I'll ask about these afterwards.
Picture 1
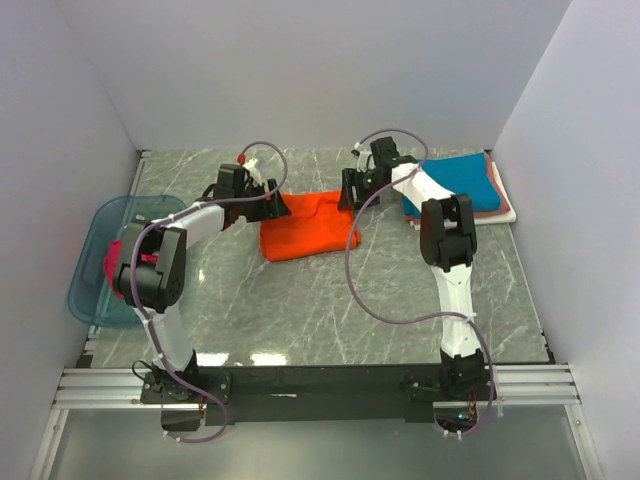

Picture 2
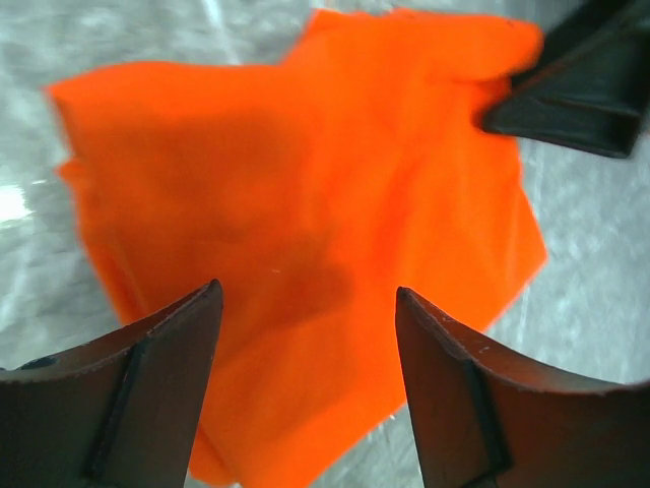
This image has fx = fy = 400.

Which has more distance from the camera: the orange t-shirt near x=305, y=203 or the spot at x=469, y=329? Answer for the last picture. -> The orange t-shirt near x=305, y=203.
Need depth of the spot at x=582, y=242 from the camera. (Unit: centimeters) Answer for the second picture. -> I'd estimate 38.1 centimeters.
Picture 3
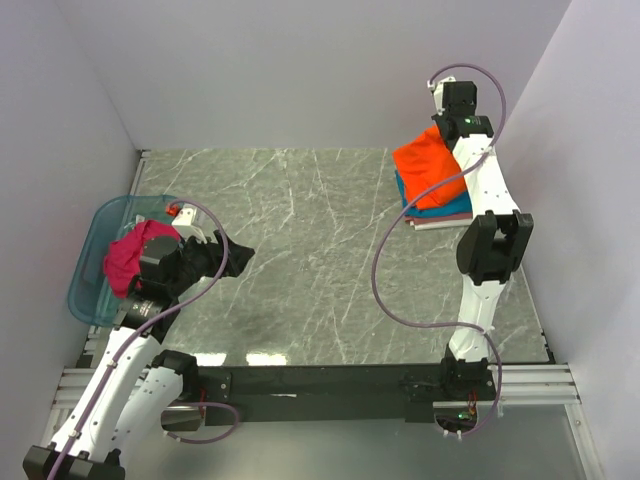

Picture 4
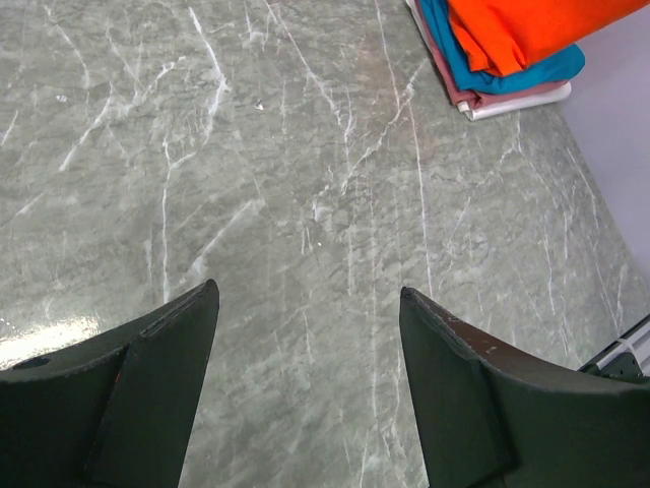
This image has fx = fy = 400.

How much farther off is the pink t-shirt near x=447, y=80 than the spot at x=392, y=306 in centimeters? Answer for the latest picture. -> Depth difference is 14.2 centimeters.
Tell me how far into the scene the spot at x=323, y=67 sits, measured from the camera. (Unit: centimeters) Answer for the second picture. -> Approximately 19.2 centimeters.
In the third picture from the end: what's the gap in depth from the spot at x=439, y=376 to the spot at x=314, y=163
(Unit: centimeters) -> 9.7 centimeters.
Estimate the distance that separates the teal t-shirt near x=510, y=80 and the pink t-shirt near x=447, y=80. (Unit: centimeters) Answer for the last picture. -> 8.4 centimeters
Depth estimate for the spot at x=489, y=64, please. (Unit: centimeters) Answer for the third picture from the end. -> That's 22.9 centimeters.
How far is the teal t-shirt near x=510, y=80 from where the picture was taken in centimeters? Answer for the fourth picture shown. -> Looks like 54.4 centimeters.
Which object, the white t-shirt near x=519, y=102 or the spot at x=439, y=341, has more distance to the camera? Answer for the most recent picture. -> I think the white t-shirt near x=519, y=102.
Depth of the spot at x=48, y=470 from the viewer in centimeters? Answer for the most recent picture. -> Roughly 6.4 centimeters from the viewpoint.
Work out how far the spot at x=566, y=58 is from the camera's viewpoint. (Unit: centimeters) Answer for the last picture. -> Approximately 60.8 centimeters.
